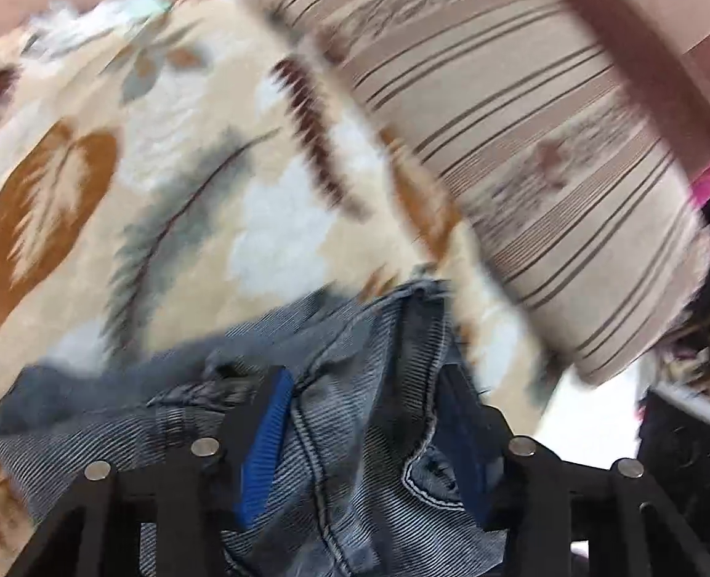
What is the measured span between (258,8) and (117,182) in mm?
330

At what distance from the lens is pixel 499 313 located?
356 millimetres

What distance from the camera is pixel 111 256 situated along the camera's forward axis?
22.4 cm

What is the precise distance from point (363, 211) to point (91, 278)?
0.795 feet

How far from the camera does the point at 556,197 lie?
34.2 cm

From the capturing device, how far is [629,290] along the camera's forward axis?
1.099 ft

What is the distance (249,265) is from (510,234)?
249mm

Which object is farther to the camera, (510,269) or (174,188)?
(510,269)

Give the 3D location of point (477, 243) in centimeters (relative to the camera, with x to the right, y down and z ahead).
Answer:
(12.3, -4.5, 36.2)

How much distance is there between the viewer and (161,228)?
25.1 cm

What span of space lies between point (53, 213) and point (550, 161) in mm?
455

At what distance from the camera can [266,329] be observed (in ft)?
0.782

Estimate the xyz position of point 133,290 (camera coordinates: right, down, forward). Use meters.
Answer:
(-0.151, 0.003, 0.225)

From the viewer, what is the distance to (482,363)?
331mm

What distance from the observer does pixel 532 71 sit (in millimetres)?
339

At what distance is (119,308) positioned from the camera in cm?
21.6

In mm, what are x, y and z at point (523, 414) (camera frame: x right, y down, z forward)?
(169, 129, 340)

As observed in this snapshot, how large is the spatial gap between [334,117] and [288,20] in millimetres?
151

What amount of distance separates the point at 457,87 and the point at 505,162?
0.095 meters

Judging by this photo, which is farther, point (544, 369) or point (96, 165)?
point (544, 369)

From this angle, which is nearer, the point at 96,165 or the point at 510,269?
the point at 96,165
